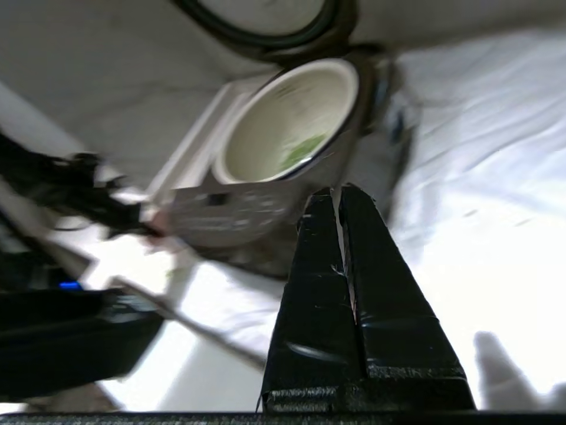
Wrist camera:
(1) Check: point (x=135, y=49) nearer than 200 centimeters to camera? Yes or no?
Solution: yes
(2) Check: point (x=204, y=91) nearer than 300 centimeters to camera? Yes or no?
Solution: yes
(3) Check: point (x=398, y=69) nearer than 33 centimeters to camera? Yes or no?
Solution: no
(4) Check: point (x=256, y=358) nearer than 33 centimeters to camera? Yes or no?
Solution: no
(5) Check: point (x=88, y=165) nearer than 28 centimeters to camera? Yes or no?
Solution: no
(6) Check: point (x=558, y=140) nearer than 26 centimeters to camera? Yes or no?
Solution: no
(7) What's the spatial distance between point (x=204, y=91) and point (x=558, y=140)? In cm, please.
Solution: Estimated: 83.9 centimeters.
